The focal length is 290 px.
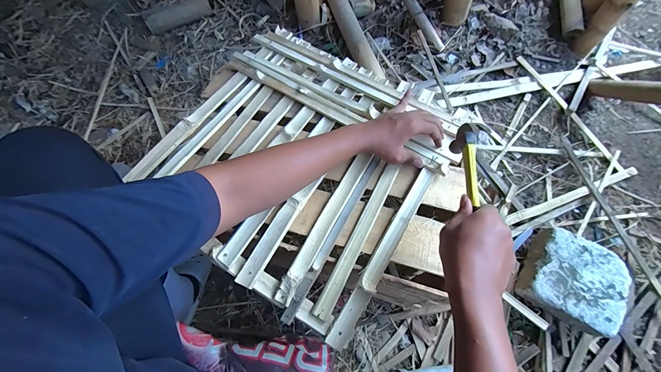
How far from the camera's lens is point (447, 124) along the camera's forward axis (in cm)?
55.4

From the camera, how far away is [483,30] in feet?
3.586

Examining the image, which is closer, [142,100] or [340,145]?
[340,145]

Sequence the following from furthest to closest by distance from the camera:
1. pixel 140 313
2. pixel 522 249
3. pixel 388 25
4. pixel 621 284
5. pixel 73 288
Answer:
1. pixel 388 25
2. pixel 522 249
3. pixel 621 284
4. pixel 140 313
5. pixel 73 288

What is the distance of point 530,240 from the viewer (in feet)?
2.663

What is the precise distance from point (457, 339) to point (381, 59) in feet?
3.266

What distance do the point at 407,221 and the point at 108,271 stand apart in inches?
16.08

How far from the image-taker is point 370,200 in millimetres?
520

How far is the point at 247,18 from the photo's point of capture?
1134 mm

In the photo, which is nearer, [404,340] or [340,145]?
[340,145]

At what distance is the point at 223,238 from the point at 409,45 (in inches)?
38.95

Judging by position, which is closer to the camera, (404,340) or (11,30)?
(404,340)

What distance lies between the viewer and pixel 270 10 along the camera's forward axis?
1.195m

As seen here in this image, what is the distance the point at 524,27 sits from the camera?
1090 millimetres

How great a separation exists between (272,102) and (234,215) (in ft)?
1.011

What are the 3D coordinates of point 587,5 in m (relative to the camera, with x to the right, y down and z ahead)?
(0.875, -0.612, 0.972)

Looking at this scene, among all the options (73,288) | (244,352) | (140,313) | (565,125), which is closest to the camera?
(73,288)

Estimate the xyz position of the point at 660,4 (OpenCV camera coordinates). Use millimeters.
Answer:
(1351, -741, 1170)

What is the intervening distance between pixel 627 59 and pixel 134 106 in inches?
70.99

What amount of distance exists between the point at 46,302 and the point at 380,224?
42.1 cm

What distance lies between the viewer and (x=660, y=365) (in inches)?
28.13

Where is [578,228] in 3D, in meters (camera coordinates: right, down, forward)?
(0.715, 0.122, 0.823)

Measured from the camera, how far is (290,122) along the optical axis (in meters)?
0.589
